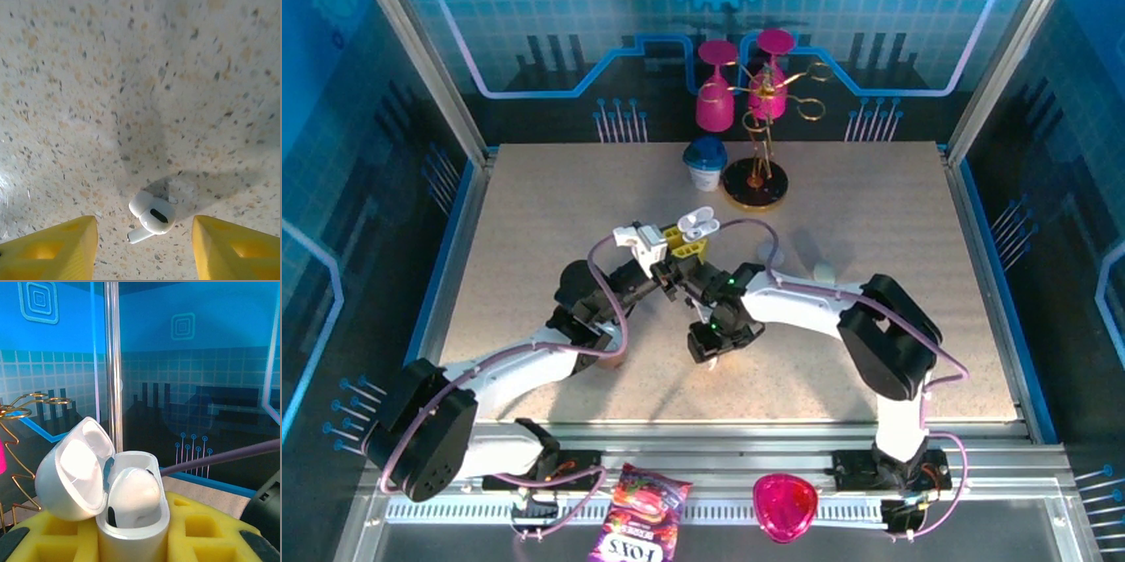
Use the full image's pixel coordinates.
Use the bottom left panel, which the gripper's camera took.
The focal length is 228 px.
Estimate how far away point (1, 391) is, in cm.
54.1
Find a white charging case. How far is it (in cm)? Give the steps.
Pixel: (133, 530)
Endpoints: (57, 444), (166, 543)
Span in pixels = sqrt((166 - 57)^2 + (543 - 444)^2) = 147 px
Physical span ≈ 4.0 cm
Depth = focal length * physical span / span in pixels = 228 * 4.0 / 147 = 6.2 cm
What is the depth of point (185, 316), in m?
0.683
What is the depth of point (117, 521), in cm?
6.3
